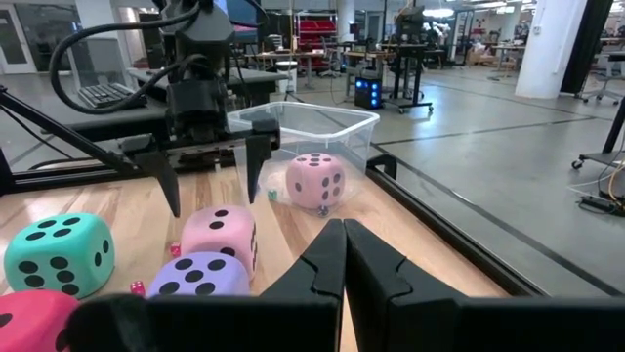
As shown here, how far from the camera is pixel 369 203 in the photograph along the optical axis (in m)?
0.58

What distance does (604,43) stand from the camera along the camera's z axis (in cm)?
525.5

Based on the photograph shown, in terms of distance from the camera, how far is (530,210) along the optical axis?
2215 millimetres

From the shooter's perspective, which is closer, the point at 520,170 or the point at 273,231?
the point at 273,231

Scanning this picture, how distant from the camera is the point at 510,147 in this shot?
3395mm

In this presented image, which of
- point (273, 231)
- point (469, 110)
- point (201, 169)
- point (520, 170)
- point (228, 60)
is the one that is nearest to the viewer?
point (228, 60)

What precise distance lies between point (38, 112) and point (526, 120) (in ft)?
16.99

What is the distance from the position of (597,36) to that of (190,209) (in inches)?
269.44

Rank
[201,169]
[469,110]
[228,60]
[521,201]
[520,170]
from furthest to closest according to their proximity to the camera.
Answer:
[469,110] > [520,170] > [521,201] > [201,169] > [228,60]

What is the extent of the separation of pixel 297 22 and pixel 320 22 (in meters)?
0.43

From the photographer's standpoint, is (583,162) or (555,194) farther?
(583,162)

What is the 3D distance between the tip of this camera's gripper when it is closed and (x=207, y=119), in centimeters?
30.7

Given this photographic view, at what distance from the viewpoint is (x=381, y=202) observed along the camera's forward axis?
0.59 metres

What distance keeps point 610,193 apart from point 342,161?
284.2cm

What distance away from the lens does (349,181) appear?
1.882 feet

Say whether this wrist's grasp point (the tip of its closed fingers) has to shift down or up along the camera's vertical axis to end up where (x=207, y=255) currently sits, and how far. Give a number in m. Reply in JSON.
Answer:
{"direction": "down", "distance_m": 0.062}

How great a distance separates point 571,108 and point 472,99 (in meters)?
1.44

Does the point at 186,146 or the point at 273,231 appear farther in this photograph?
the point at 273,231

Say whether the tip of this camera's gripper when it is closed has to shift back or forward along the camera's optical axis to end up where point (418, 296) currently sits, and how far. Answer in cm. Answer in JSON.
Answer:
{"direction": "back", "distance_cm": 5.1}

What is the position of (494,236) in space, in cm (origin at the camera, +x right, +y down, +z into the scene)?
(112.5, 36.6, 194.9)

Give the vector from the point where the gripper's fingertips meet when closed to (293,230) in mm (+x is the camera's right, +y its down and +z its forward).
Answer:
(-42, 67, 399)

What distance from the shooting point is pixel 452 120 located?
14.213 ft

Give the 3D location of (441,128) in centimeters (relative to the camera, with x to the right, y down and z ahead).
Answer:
(163.3, -61.2, 400.2)

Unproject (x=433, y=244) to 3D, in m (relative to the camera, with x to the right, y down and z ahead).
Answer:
(0.178, 0.101, 0.469)

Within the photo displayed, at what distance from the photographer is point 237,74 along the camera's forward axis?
1.21 m

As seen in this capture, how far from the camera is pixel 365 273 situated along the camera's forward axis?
0.243 ft

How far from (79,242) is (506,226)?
2277 millimetres
